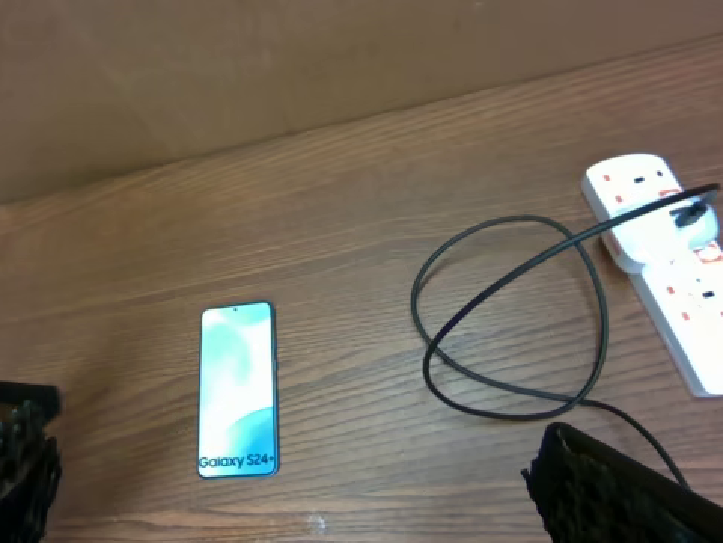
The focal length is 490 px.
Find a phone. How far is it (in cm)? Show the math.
Location: (238, 450)
Edge pixels: (237, 305), (237, 475)
Size in the image = 475 - 305 = 170 px
Real size ~ 15.6 cm
Depth = focal length * real size / size in the image = 490 * 15.6 / 170 = 45.0 cm
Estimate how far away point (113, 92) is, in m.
0.478
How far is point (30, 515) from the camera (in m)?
0.085
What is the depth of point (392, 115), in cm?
52.8
